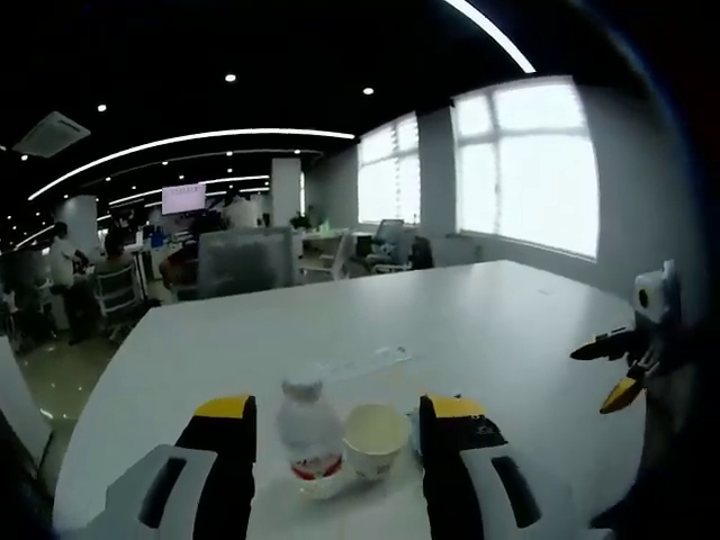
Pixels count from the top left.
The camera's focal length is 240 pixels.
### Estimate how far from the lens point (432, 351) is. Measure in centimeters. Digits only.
44.1

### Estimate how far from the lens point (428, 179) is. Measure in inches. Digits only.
110.0

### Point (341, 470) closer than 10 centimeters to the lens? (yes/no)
no

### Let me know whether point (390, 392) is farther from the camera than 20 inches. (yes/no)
no

